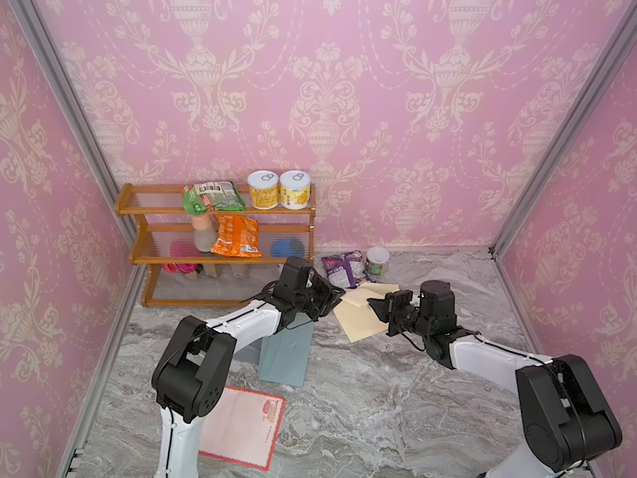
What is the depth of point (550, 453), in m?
0.472
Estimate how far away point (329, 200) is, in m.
1.107
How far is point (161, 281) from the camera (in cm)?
114.8
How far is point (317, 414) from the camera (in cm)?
89.0
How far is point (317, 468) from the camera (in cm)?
81.4
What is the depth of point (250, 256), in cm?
99.3
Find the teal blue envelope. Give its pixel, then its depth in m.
(284, 358), 0.977 m
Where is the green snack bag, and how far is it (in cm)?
(198, 200), 88.3 cm
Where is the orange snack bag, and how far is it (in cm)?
(237, 236), 99.9 cm
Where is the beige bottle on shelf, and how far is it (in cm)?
(205, 235), 98.6 cm
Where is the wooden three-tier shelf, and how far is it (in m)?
(175, 224), 1.179 m
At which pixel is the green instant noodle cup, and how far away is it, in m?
(377, 257), 1.121 m
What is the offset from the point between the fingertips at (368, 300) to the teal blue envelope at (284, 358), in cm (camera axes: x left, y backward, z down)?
20.9, -5.7, 15.5
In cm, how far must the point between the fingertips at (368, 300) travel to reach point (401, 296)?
10.7
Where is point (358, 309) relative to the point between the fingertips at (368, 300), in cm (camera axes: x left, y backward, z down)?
0.2, -14.5, 3.3
